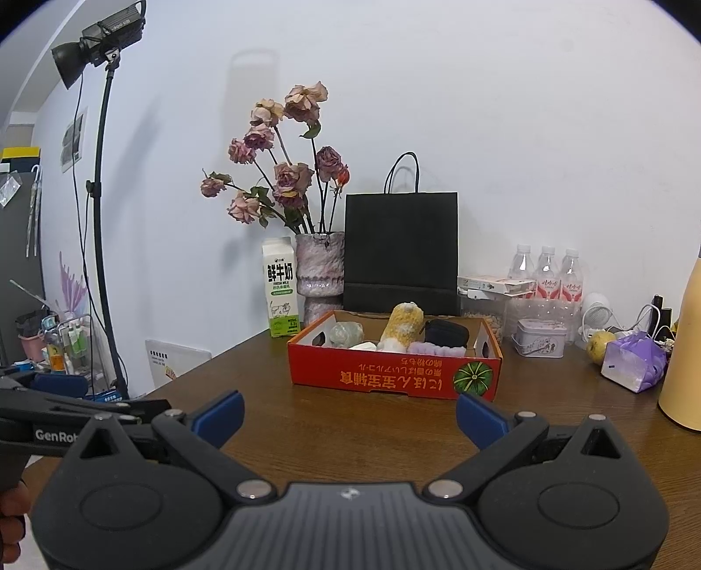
**Question:** Determine whether the spot at 409,221 is positioned at a distance of less than 420 millimetres from the camera. Yes or no?
**Answer:** no

**Question:** What is the depth value of the spot at 486,58? Tell me briefly.
**Answer:** Somewhere near 574 millimetres.

**Question:** How much more depth does the spot at 147,392 have than the spot at 537,280? Answer in a sentence.
**Answer:** The spot at 147,392 is 693 millimetres farther back.

**Question:** Say how far the spot at 486,58 is from the spot at 147,392. Answer in a sentence.
**Answer:** My estimate is 1854 millimetres.

**Question:** From the camera, how far is the spot at 400,502? Answer in a sentence.
**Answer:** That's 52 millimetres.

